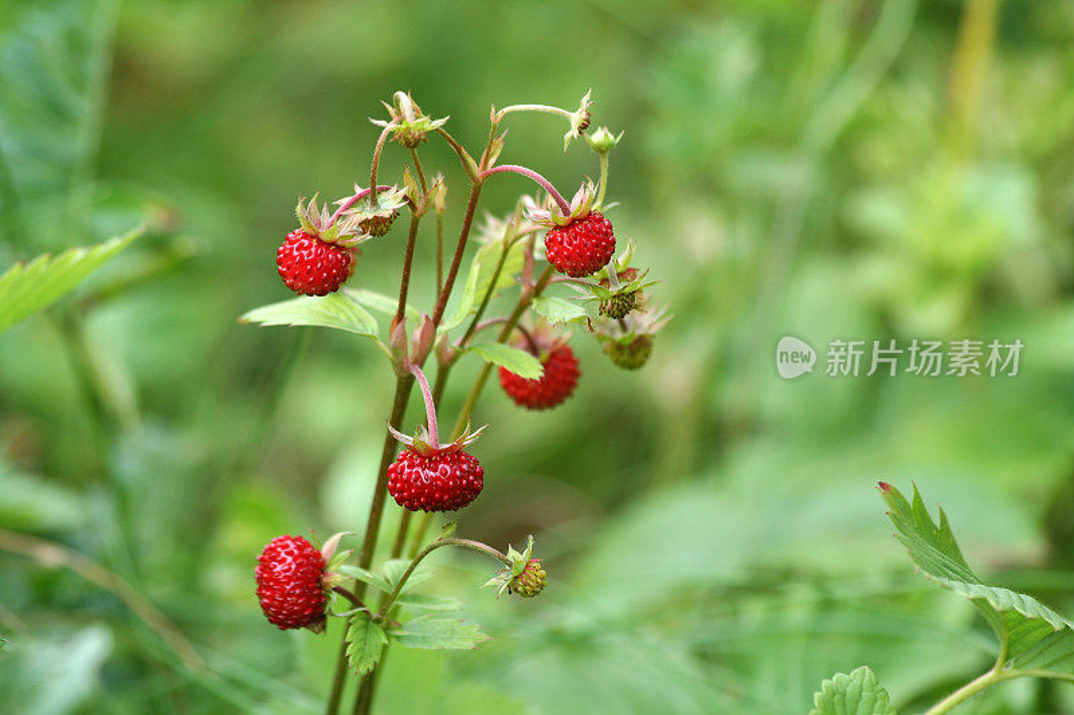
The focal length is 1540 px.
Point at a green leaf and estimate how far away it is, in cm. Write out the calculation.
Position in the image: (317, 314)
Endpoints: (239, 318), (375, 319)
Size in pixels = sqrt((375 - 239)^2 + (319 - 318)^2) = 136 px
Physical size: about 1.7 cm
Distance from the camera = focal length * physical size / size in pixels = 1540 * 1.7 / 136 = 19.2 cm
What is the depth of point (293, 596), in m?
0.187
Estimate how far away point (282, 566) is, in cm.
18.8
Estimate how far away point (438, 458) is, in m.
0.182
